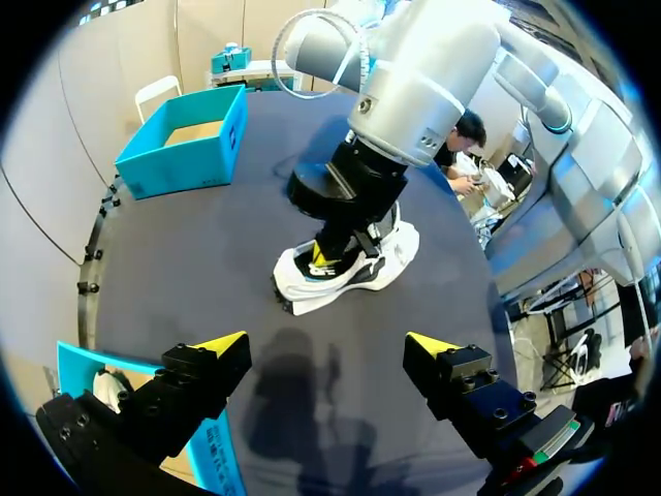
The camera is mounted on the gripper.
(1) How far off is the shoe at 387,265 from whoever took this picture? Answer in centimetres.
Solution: ~36.6 cm
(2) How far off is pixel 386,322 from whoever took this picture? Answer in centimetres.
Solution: ~36.8 cm
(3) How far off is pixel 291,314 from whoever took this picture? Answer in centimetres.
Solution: ~35.3 cm
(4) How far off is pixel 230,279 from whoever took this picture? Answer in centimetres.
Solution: ~36.4 cm
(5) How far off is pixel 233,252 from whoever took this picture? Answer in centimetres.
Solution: ~39.0 cm
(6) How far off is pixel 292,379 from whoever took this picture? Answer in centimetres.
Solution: ~30.0 cm
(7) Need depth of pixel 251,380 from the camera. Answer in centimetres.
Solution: ~28.8 cm
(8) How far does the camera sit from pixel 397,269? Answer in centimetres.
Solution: ~38.2 cm
